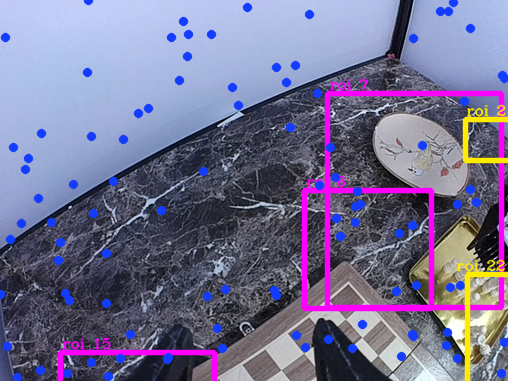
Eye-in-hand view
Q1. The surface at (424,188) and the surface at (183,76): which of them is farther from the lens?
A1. The surface at (183,76)

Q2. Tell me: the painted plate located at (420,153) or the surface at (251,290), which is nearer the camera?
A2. The surface at (251,290)

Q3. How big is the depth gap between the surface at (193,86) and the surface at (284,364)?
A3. Around 203 mm

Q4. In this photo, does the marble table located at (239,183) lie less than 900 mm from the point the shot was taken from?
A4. Yes

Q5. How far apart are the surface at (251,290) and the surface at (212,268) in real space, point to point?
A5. Around 60 mm

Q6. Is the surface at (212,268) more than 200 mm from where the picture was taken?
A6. Yes

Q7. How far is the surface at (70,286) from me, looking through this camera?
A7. Around 343 mm

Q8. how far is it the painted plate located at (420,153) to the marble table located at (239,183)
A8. Around 329 mm

